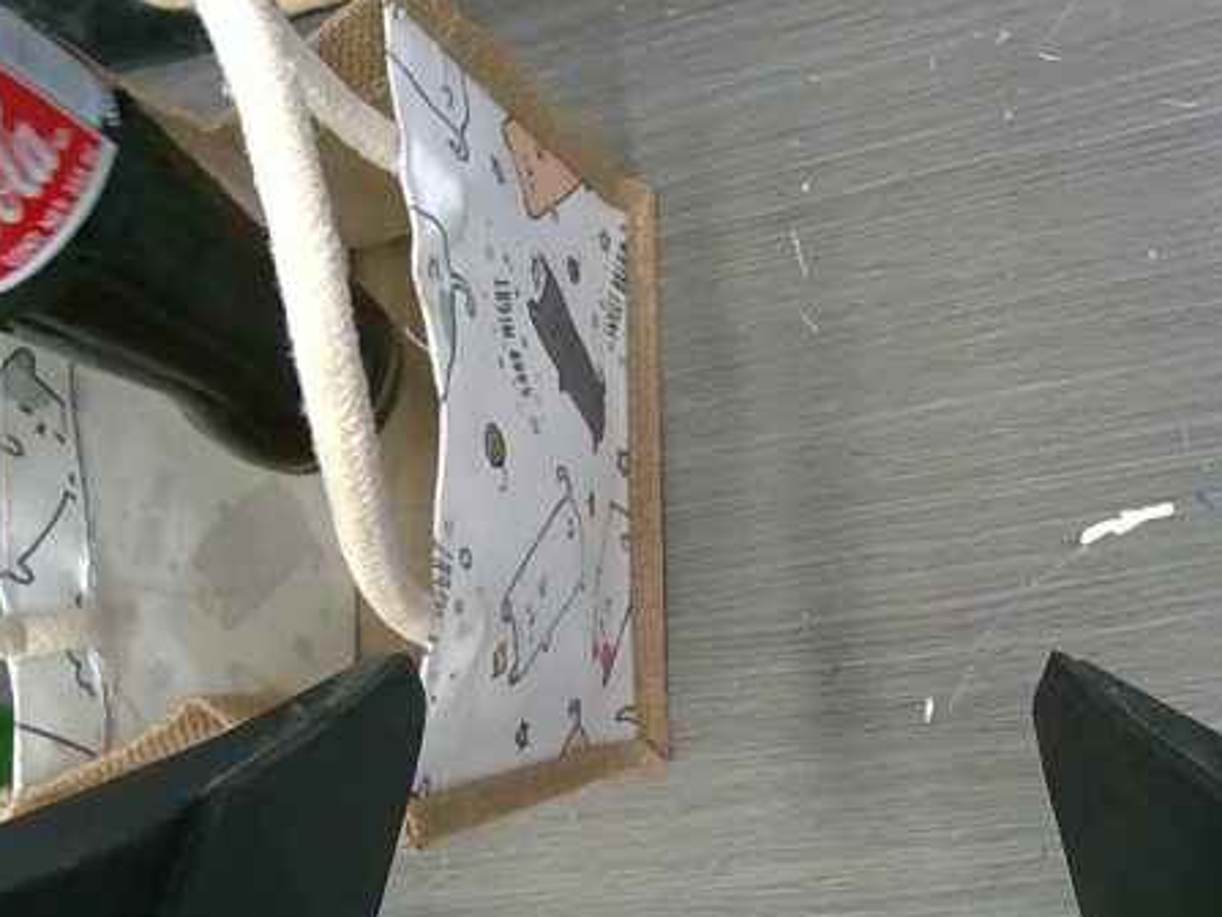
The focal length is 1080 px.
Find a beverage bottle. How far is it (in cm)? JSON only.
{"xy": [42, 214], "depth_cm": 20.1}
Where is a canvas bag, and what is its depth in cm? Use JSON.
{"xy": [511, 249], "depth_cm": 30.9}
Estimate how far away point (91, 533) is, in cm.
30.4
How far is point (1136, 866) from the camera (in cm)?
11.4
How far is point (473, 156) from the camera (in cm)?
29.1
